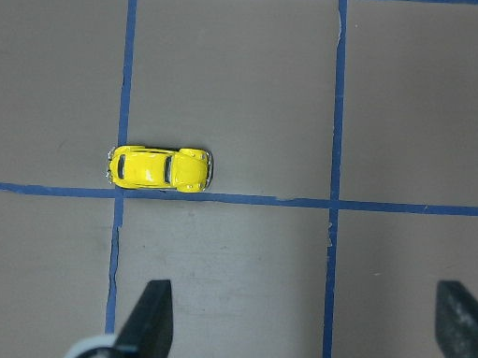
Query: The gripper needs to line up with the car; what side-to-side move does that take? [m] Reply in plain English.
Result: 0.126 meters left, more or less.
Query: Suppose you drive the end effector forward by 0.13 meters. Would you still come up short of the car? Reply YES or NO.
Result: YES
